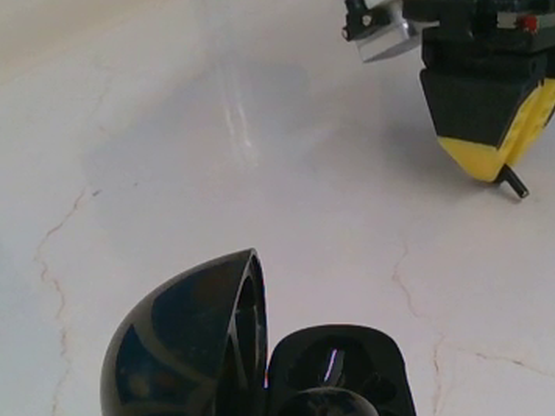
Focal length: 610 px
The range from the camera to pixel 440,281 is 29.7 cm.
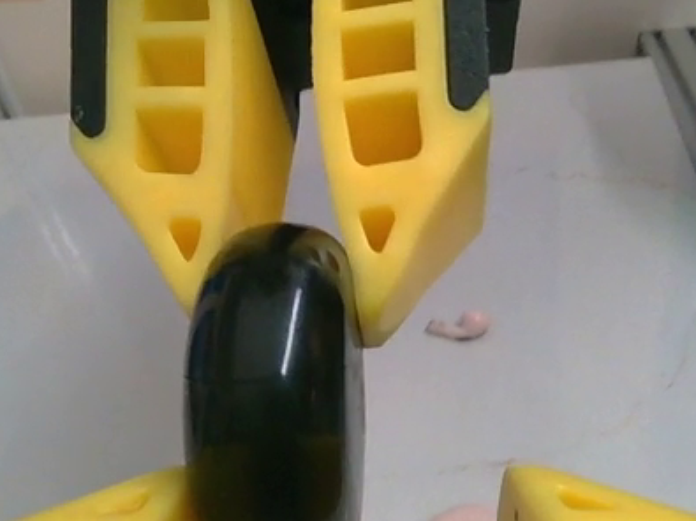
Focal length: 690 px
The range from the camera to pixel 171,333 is 41.9 cm.
